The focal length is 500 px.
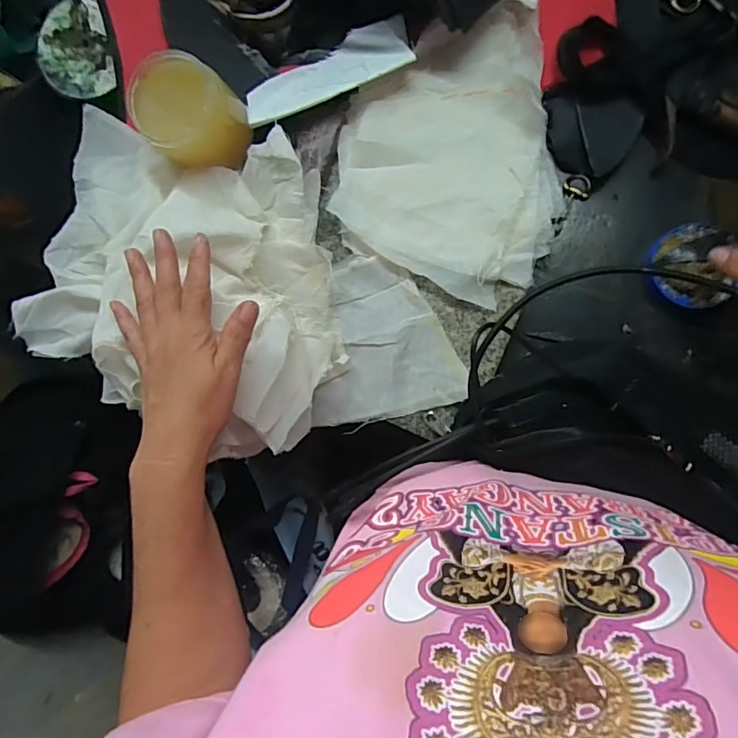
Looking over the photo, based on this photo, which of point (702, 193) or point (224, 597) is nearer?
point (224, 597)

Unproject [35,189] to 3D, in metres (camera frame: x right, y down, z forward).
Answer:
(-0.322, -0.174, 0.483)

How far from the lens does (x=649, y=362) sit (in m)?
0.426

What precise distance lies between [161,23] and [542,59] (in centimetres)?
35.4

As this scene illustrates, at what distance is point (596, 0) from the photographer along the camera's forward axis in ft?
1.315

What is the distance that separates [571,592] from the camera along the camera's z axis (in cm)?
24.4

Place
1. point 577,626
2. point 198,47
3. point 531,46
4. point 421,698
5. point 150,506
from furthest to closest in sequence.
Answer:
point 198,47
point 531,46
point 150,506
point 577,626
point 421,698

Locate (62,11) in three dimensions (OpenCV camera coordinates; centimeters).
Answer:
(-29.1, -33.9, 46.9)

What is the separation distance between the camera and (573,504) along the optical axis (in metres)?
0.322

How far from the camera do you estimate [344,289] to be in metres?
0.454

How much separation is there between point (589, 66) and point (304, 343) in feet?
1.137

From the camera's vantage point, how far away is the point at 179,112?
1.227ft

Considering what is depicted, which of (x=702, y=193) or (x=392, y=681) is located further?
(x=702, y=193)

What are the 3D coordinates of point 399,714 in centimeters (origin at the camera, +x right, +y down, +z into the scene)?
(1.2, 13.2, 19.5)

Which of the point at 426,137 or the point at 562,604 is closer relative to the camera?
the point at 562,604

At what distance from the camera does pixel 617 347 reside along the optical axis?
433 mm

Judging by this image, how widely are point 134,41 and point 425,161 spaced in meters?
0.287

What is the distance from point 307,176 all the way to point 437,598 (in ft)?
1.136

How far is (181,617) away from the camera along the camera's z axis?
0.327 meters

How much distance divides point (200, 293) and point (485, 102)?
0.980 ft

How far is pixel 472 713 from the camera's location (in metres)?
0.195

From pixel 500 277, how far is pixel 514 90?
163 millimetres

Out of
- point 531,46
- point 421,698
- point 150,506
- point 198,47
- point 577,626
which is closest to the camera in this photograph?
point 421,698
